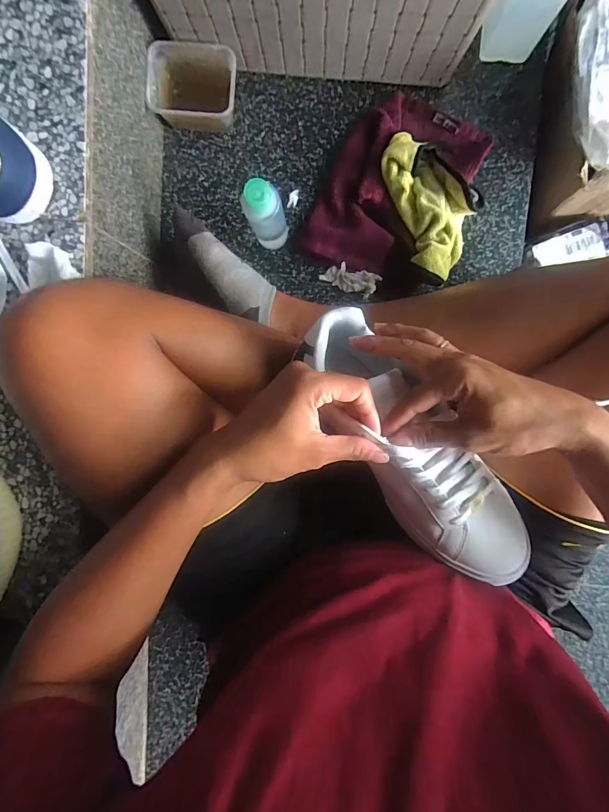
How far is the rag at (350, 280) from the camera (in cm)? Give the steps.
Edge pixels: (325, 271), (376, 289)
Actual size ≈ 7.5 cm
Size in pixels = sqrt((376 - 325)^2 + (289 - 271)^2) = 54 px
Focal length ≈ 400 px
Depth = focal length * actual size / size in pixels = 400 * 7.5 / 54 = 55.6 cm
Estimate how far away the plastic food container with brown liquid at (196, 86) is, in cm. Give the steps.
Edge pixels: (145, 88), (235, 88)
Actual size ≈ 11.4 cm
Size in pixels = 235 - 145 = 90 px
Depth = focal length * actual size / size in pixels = 400 * 11.4 / 90 = 50.7 cm
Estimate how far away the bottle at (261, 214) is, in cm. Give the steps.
Edge pixels: (249, 179), (282, 246)
Actual size ≈ 9.1 cm
Size in pixels = sqrt((282 - 249)^2 + (246 - 179)^2) = 75 px
Depth = focal length * actual size / size in pixels = 400 * 9.1 / 75 = 48.5 cm
